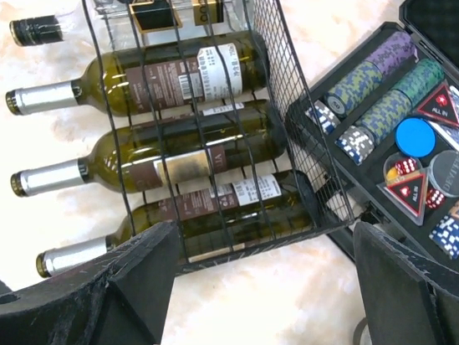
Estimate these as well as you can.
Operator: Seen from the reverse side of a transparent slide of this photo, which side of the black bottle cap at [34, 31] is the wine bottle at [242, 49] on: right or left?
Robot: left
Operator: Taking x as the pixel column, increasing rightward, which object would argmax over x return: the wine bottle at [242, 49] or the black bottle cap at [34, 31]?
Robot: the wine bottle
